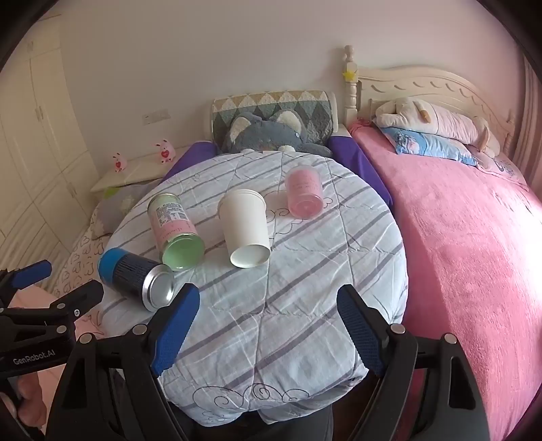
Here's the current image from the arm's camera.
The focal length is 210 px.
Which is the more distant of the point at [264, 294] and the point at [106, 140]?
the point at [106, 140]
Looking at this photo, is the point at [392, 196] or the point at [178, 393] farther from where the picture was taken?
the point at [392, 196]
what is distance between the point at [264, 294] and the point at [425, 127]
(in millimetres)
1209 millimetres
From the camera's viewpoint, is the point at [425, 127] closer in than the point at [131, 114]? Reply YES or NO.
YES
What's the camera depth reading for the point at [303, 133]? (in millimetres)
957 millimetres
